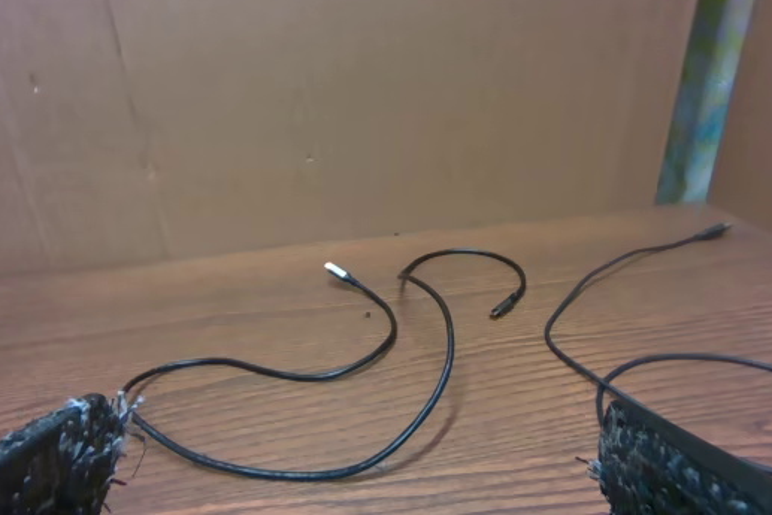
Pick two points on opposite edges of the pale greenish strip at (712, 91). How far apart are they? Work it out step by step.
True size: about 6.5 cm
Opposite edges: (680, 84), (731, 96)
Size in the image = sqrt((731 - 680)^2 + (96 - 84)^2) = 52 px
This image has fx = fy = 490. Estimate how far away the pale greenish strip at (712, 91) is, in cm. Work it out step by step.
Depth = focal length * true size / size in the image = 490 * 6.5 / 52 = 61.2 cm
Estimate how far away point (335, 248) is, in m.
0.615
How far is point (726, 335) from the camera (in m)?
0.401
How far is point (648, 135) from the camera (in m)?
0.626
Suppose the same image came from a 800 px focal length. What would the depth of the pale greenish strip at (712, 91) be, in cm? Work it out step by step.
Depth = focal length * true size / size in the image = 800 * 6.5 / 52 = 100.0 cm
